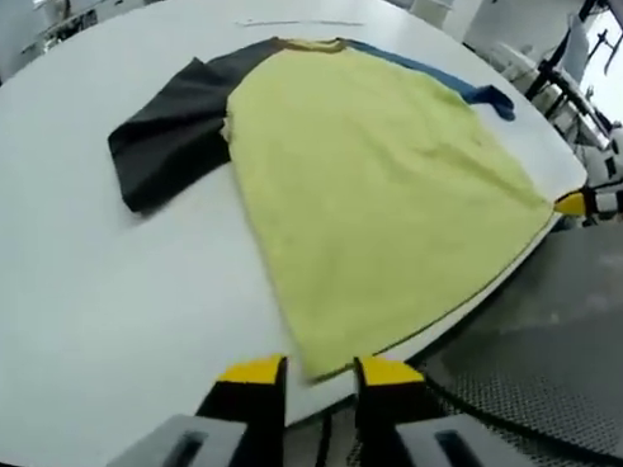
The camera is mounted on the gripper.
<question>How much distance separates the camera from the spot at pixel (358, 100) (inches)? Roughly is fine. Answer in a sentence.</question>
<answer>Seen from the camera, the spot at pixel (358, 100) lies at a depth of 11 inches.</answer>
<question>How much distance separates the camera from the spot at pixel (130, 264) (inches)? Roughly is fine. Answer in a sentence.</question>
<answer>Seen from the camera, the spot at pixel (130, 264) lies at a depth of 6 inches.</answer>
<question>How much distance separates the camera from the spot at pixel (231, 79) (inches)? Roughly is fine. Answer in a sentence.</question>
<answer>Seen from the camera, the spot at pixel (231, 79) lies at a depth of 11 inches.</answer>
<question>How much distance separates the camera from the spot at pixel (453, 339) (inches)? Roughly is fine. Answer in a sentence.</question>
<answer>Seen from the camera, the spot at pixel (453, 339) lies at a depth of 7 inches.</answer>
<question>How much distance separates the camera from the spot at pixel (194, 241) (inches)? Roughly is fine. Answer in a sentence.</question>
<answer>Seen from the camera, the spot at pixel (194, 241) lies at a depth of 7 inches.</answer>
